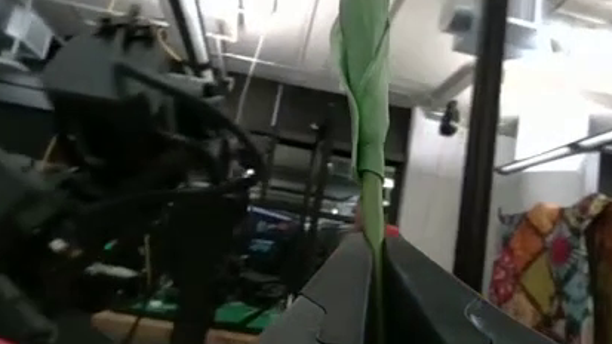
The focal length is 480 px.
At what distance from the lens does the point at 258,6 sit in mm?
3862

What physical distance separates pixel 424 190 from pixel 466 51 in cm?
213.1

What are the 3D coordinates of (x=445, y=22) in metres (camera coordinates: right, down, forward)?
(0.931, -0.992, 3.153)

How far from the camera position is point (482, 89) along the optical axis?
2.348ft

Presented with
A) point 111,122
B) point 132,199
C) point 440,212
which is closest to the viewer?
point 111,122

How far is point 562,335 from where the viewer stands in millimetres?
2597

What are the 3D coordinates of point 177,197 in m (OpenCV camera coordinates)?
(-0.085, 0.017, 0.324)

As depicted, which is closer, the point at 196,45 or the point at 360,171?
the point at 360,171

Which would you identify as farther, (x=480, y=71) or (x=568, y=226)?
(x=568, y=226)

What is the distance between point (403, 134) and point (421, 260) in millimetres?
5417

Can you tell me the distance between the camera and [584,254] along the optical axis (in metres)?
2.50

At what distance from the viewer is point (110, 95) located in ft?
0.84

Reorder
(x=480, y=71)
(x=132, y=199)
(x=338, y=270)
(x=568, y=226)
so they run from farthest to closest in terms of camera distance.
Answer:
1. (x=568, y=226)
2. (x=480, y=71)
3. (x=132, y=199)
4. (x=338, y=270)

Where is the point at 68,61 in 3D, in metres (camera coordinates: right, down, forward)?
(-0.126, -0.059, 0.261)

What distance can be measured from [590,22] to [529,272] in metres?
1.77

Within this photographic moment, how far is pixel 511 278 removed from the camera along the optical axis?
321.0 centimetres

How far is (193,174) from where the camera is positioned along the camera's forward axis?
0.33m

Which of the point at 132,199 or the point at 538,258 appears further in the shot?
the point at 538,258

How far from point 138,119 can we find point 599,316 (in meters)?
2.74

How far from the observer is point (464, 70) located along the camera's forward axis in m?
4.48

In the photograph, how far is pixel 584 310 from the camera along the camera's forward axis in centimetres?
244.2

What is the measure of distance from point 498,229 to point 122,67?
3.58 meters
